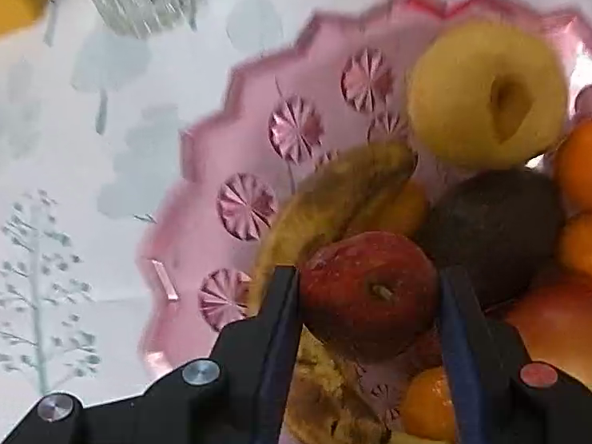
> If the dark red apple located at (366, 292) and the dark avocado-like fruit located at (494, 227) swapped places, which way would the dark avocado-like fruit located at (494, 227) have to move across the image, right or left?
left
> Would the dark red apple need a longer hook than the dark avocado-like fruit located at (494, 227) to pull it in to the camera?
no
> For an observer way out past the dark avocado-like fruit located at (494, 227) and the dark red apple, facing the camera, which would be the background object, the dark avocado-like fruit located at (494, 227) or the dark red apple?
the dark red apple
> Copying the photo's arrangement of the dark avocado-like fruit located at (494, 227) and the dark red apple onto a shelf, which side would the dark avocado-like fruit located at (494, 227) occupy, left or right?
right
